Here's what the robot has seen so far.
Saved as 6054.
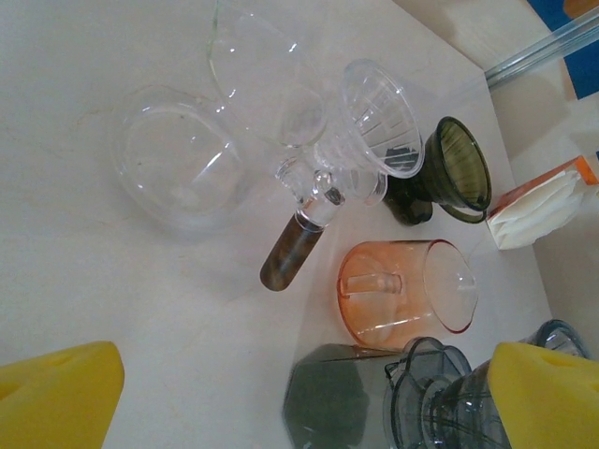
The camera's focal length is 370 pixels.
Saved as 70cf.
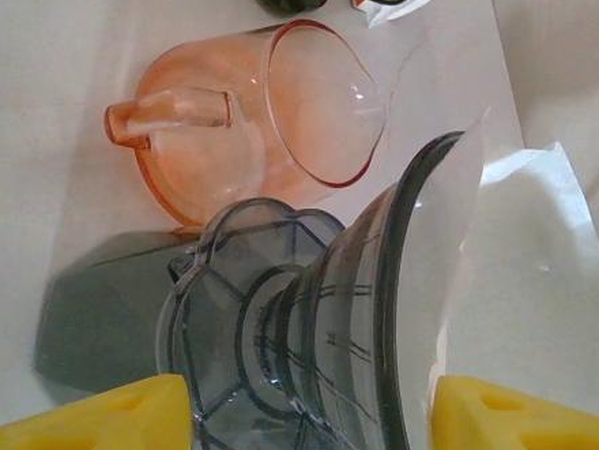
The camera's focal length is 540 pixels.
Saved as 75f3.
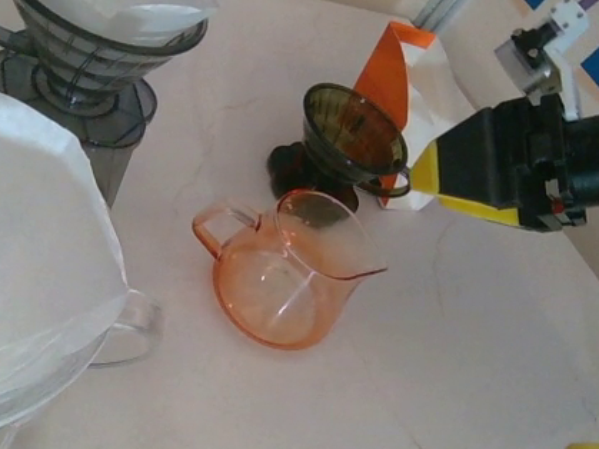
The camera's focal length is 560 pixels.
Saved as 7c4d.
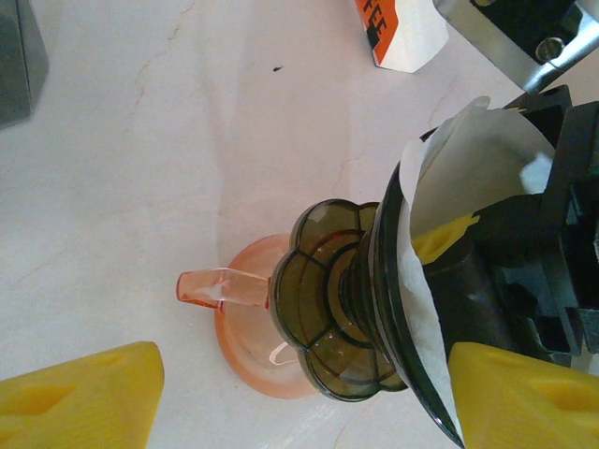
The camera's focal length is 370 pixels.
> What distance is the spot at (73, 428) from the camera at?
Roughly 6.1 cm
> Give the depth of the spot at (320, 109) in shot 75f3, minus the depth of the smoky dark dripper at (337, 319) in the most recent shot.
34.2 cm
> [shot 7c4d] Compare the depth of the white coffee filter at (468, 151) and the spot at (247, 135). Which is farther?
The spot at (247, 135)
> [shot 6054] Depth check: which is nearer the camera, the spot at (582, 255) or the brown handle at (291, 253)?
The brown handle at (291, 253)
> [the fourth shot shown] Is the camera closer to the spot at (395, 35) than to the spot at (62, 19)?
No
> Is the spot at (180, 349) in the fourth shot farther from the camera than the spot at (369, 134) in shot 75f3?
No
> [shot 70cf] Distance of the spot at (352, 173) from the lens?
Roughly 23.8 cm
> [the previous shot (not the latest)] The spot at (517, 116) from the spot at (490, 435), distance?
Roughly 27.0 cm
